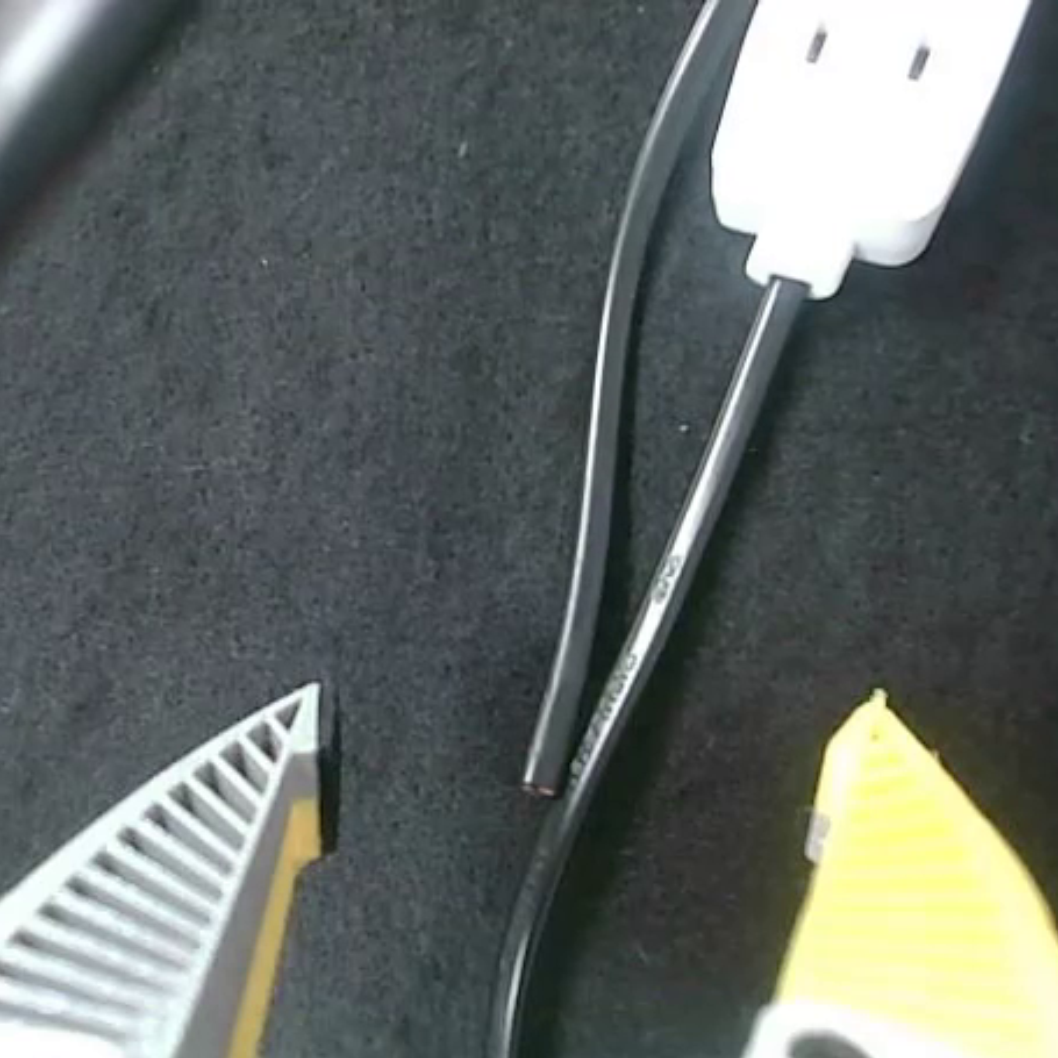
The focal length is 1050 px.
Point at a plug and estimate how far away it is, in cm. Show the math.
Location: (856, 103)
Endpoints: (731, 87), (962, 164)
Size in the image = √((962 − 731)² + (164 − 87)²) = 243 px
Physical size ≈ 2.8 cm
Depth = focal length × physical size ÷ size in the image = 1050 × 2.8 ÷ 243 = 12.1 cm
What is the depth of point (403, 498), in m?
0.150
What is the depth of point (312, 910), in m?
0.145
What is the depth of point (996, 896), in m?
0.096
